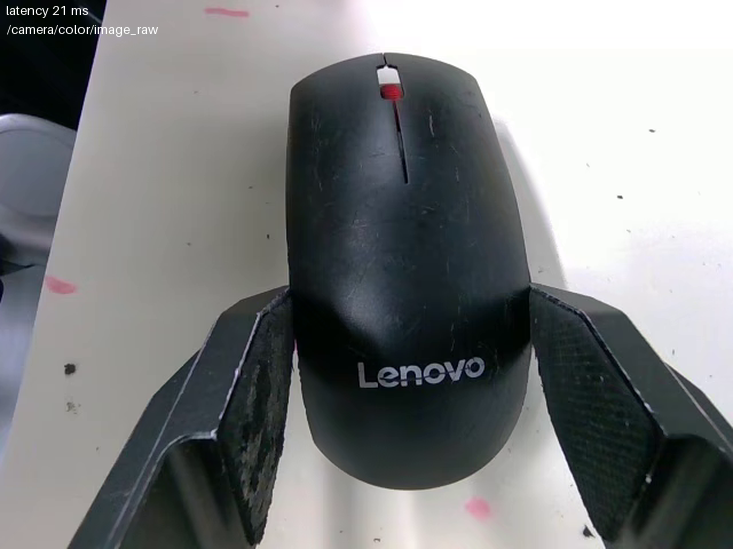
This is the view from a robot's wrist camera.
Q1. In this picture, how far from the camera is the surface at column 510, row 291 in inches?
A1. 3.7

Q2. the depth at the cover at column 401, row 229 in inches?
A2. 3.6

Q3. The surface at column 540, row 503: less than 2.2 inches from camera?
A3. No.

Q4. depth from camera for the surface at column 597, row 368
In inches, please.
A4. 2.6

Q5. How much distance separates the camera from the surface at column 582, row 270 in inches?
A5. 5.0

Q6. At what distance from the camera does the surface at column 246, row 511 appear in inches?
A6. 2.4

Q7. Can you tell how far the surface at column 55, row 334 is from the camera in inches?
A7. 4.8

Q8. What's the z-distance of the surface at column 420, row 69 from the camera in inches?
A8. 4.5

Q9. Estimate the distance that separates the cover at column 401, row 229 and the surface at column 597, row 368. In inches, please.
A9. 1.7

